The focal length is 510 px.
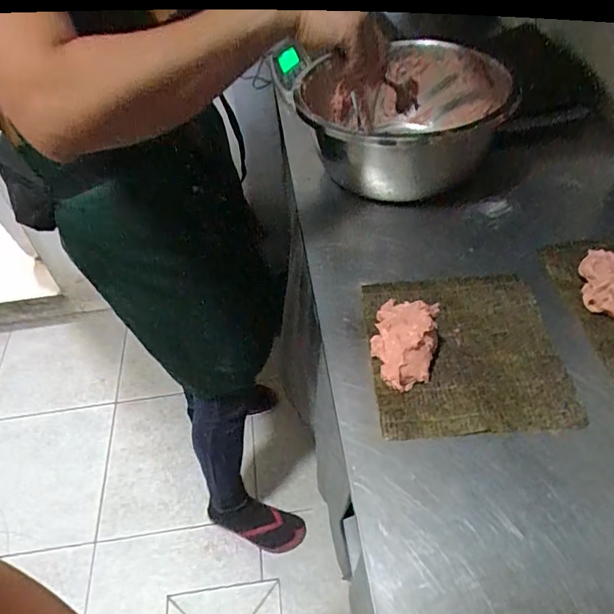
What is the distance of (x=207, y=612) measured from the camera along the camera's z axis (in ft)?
3.590

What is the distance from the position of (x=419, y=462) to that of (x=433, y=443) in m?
0.023

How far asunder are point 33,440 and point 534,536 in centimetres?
137.4

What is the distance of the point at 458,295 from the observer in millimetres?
570

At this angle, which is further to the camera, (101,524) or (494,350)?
(101,524)

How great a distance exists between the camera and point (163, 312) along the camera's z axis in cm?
86.5

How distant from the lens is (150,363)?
154.1 centimetres

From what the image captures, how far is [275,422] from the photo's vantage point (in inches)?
51.77

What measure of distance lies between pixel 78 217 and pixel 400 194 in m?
0.417

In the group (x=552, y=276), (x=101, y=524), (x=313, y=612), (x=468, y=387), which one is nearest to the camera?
(x=468, y=387)

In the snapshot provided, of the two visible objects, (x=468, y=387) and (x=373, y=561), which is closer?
(x=373, y=561)

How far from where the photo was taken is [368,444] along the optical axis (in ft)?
1.516

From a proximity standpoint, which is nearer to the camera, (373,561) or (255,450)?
(373,561)

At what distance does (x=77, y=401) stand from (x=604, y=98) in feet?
4.624

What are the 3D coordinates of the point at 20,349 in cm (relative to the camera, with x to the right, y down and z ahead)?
(-92.4, 13.8, 163.4)

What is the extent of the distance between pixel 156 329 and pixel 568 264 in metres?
0.650

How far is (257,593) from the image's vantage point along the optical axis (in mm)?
1108

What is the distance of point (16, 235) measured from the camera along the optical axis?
1.694 m

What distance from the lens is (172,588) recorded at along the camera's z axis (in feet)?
3.685

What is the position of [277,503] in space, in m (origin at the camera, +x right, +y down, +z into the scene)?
(-0.072, 0.479, 1.235)

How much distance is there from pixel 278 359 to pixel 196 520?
435mm

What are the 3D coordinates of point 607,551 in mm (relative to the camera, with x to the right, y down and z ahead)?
(229, 186, 385)

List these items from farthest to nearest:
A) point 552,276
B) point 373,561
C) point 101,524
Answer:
point 101,524 > point 552,276 > point 373,561
